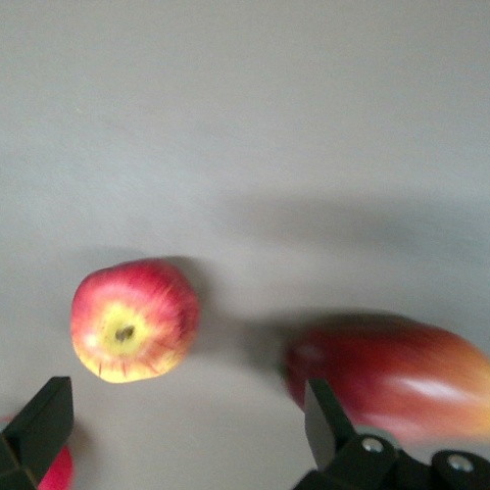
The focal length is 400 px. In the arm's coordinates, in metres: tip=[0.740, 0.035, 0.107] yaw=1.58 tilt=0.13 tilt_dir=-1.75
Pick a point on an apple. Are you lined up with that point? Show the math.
Apple: pixel (134, 322)
Spot straight below the gripper: (217, 332)
Error right in the picture ≈ -0.036 m
Error up in the picture ≈ 0.022 m
Picture right, in the arm's axes = (cos(yaw), sin(yaw)) = (cos(1.58), sin(1.58)) = (-0.009, 1.000)
Picture up, in the arm's axes = (-sin(yaw), cos(yaw)) = (-1.000, -0.009)
Move = error right * picture right + error up * picture up = -0.036 * (-0.009, 1.000) + 0.022 * (-1.000, -0.009) = (-0.022, -0.036) m
New position = tip + move = (0.740, 0.035) + (-0.022, -0.036) = (0.718, -0.001) m
Length of the move = sqrt((-0.022)^2 + (-0.036)^2) = 0.042 m
Lined up (within 0.02 m)? 0.042 >= 0.02, so no
